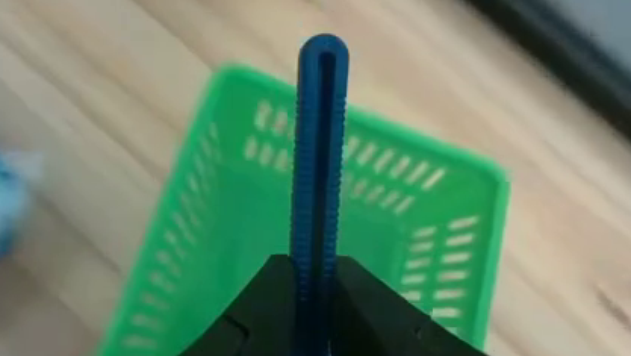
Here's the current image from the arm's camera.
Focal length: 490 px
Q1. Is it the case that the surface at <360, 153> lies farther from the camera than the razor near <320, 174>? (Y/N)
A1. Y

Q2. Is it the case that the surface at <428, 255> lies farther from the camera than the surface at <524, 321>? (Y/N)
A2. N

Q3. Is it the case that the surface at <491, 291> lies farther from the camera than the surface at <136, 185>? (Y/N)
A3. N

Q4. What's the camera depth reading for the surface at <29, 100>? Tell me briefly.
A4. It's roughly 20.4 cm from the lens.

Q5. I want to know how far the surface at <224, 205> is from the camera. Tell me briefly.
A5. The depth is 21.0 cm.

